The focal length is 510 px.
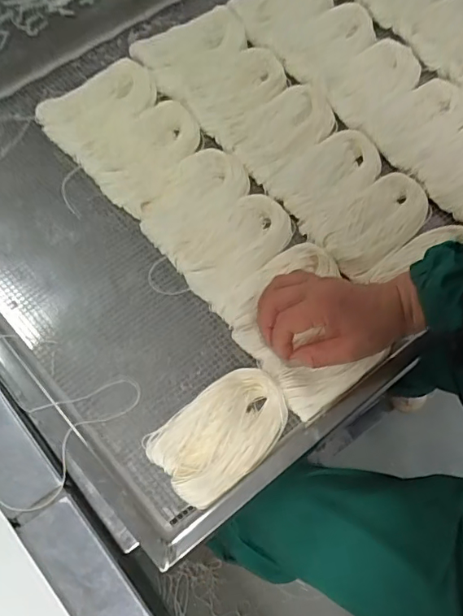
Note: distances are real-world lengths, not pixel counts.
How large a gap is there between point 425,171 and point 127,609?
23.08 inches

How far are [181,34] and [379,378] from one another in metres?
0.541

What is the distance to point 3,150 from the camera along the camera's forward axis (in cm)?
70.2

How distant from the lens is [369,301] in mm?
462

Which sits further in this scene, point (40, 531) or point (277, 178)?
point (277, 178)

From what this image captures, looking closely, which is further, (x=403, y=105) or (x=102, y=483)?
(x=403, y=105)

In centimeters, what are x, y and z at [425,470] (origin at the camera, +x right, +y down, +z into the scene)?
(45.9, 38.5, 112.6)

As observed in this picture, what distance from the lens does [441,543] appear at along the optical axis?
1.439 feet

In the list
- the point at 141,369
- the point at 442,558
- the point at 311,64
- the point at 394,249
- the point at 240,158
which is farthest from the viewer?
the point at 311,64

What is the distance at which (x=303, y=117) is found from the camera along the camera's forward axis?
28.23 inches

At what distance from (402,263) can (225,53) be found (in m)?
0.386

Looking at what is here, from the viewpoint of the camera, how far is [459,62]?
757mm

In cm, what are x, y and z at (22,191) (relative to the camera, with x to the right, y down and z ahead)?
(-23.4, -11.9, 66.5)

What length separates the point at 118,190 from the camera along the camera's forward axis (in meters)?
0.649

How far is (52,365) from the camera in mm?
564

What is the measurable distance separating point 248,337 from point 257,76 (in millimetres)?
383

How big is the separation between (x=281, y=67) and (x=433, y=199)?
0.273 metres

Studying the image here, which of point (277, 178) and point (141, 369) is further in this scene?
point (277, 178)

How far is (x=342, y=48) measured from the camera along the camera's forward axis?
30.75 inches

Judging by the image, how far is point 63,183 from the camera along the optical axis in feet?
2.195

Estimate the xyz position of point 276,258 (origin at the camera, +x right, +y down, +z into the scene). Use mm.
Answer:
(52, -47, 599)

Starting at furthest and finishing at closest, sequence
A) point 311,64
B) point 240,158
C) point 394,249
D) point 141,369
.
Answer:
point 311,64
point 240,158
point 394,249
point 141,369

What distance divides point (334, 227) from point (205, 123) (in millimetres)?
212
